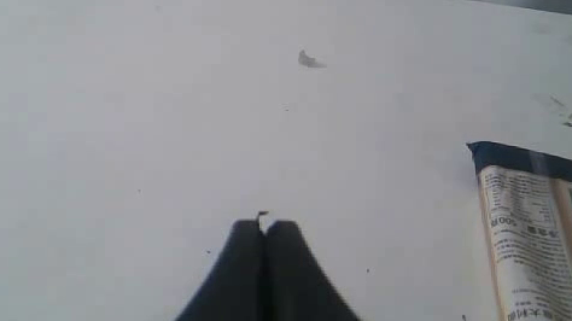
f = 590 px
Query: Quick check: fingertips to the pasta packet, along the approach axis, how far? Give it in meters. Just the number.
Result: 0.156
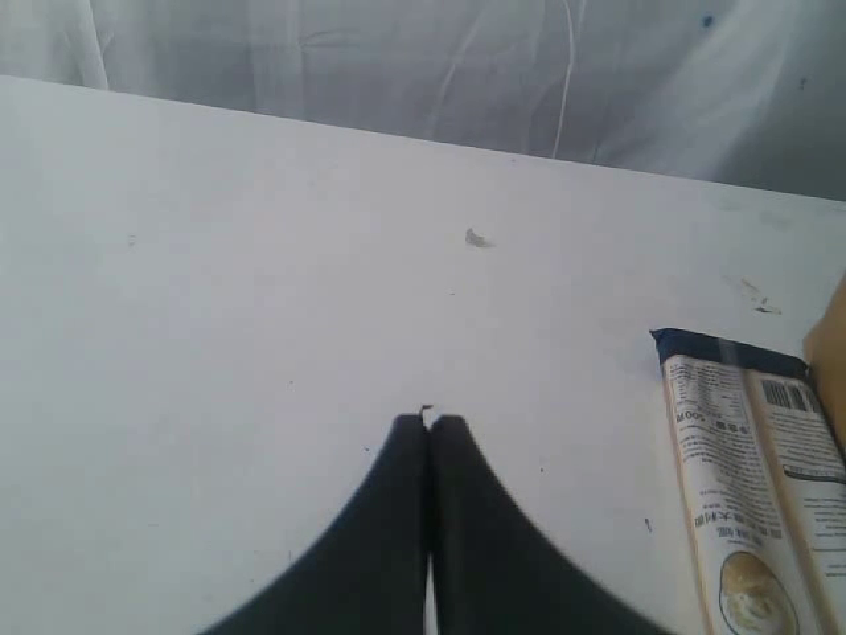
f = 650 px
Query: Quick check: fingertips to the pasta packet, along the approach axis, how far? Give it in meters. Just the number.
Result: 0.164
